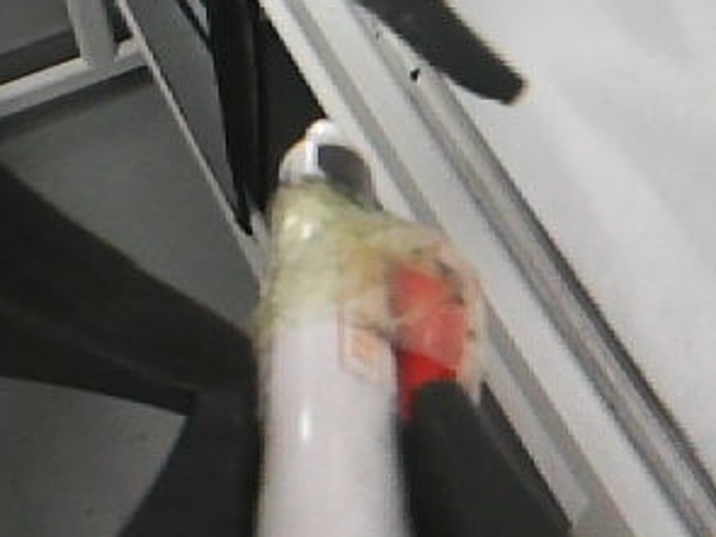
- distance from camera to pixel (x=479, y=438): 10.1 cm
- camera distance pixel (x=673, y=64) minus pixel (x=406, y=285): 8.8 cm
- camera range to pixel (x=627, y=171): 25.3 cm
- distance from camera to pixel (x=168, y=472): 9.6 cm
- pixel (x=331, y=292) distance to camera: 12.7 cm
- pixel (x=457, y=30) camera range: 16.0 cm
